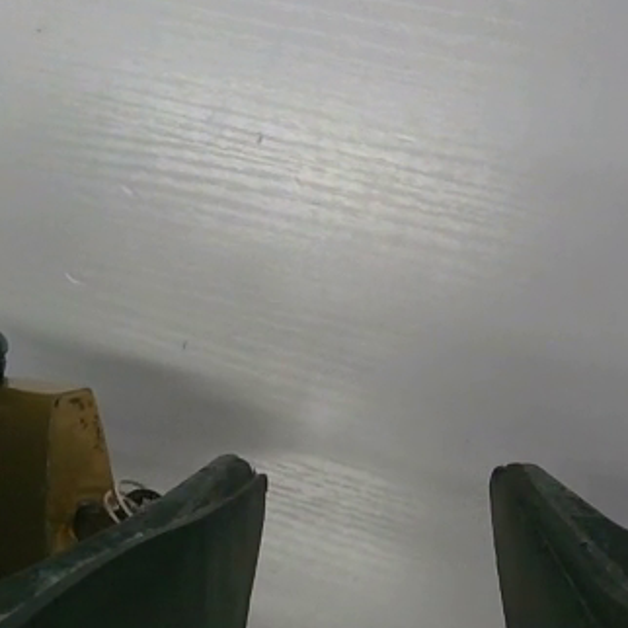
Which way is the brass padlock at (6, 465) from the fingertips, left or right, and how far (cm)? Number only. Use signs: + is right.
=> -6.8
